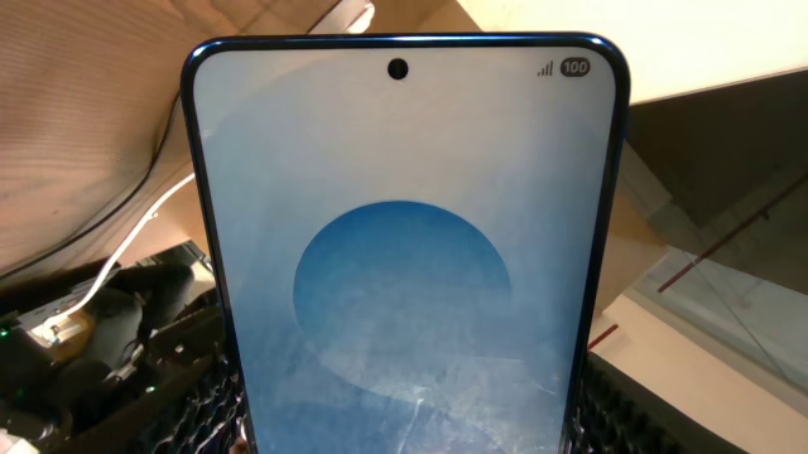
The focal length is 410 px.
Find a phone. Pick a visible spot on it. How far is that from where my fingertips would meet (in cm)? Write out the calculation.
Where the fingertips would meet: at (403, 372), depth ≈ 9.5 cm
Phone: at (408, 155), depth ≈ 7.4 cm
Ahead = object depth - fingertip depth = 7.4 - 9.5 = -2.1 cm
Right of the fingertips ≈ 0.1 cm
Down from the fingertips ≈ -4.7 cm
Straight-line distance = sqrt(ahead^2 + right^2 + down^2) = sqrt((-2.1)^2 + 0.1^2 + (-4.7)^2) = 5.1 cm
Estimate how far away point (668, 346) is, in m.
2.001
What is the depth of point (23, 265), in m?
0.429
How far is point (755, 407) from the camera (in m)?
1.524
